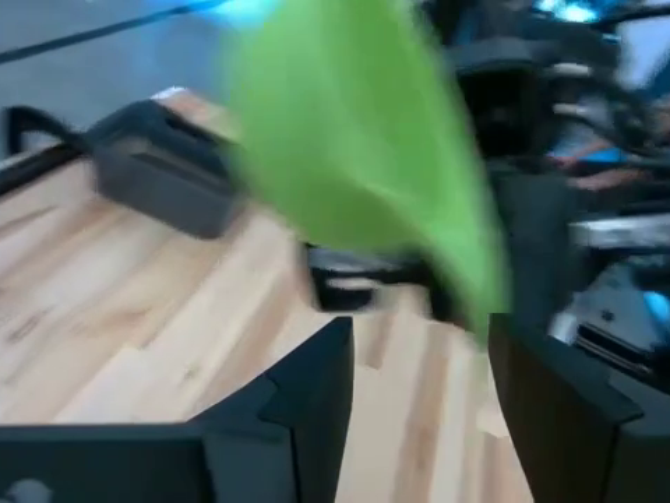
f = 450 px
Of pixel <169, 288> and pixel <177, 46>, the camera is closer to pixel <169, 288>.
Between pixel <169, 288> and pixel <10, 64>, the distance is 2.372 m.
Pixel <10, 64> and pixel <282, 348> differ in depth, and the closer of them is pixel <282, 348>.
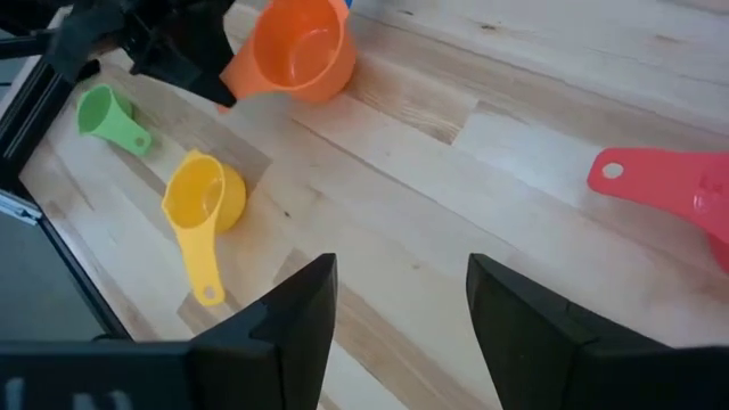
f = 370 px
Of pixel <633, 123> and pixel <333, 160>, the camera is closer to pixel <633, 123>.
Between pixel <538, 167> and pixel <633, 123>, the distance is 0.065 m.
Pixel <538, 167> and pixel <10, 330> differ in depth, and the closer of them is pixel <538, 167>.
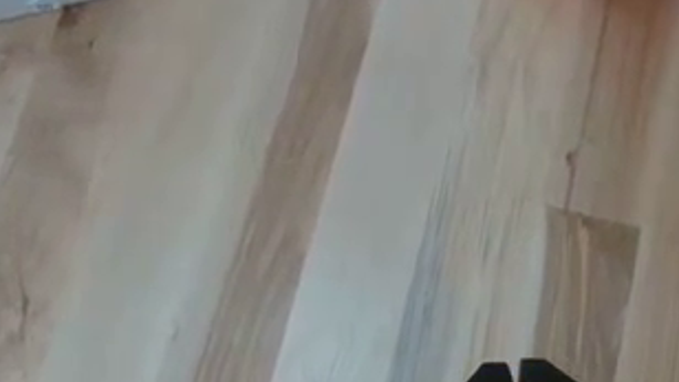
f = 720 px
Of pixel <91, 1> and pixel <230, 352>, the camera is closer to pixel <230, 352>.
Between pixel <360, 175> and pixel <230, 352>, the distance is 0.088 m.
